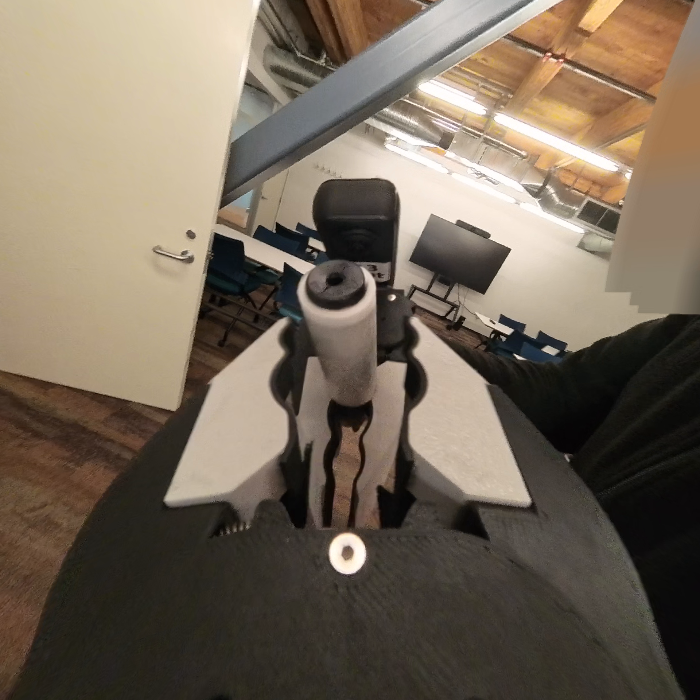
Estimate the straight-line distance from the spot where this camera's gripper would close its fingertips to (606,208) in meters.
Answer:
5.61

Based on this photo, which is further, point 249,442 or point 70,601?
point 249,442

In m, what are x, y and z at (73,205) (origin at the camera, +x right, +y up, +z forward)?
(-1.103, 0.577, 1.170)

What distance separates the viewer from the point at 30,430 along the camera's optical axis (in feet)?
4.20

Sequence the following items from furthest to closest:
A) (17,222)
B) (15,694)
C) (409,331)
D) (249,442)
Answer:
(17,222) → (409,331) → (249,442) → (15,694)

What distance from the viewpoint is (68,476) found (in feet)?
3.89

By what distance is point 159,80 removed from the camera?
102.3cm

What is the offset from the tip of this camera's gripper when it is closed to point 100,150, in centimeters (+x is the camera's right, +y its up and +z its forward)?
(-93.0, 73.1, 94.5)

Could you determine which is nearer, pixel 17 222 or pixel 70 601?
pixel 70 601

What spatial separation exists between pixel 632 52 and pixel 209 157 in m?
3.87

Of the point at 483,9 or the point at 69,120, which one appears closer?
the point at 483,9

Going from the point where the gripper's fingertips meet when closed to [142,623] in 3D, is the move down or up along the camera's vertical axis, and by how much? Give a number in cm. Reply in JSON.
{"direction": "down", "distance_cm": 5.4}

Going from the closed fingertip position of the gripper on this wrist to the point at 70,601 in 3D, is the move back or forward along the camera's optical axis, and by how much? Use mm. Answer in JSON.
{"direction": "back", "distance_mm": 105}

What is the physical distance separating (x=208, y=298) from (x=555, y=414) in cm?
313.2

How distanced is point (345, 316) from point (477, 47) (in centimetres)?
150.3

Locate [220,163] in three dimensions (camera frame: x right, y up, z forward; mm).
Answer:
(-506, 729, 1149)

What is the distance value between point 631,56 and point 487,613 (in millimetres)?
4506

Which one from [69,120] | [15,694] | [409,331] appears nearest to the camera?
[15,694]

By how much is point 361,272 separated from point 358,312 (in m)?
0.02

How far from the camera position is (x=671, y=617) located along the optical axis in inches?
7.50

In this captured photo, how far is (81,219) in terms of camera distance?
1.19 m

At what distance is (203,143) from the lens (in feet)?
3.66

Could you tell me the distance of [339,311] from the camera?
111mm

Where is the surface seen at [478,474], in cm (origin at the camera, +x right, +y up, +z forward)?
(2.9, -2.8, 6.6)

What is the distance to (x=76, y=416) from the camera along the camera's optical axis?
4.639ft

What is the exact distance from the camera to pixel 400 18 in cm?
346.9

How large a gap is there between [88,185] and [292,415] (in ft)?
5.26
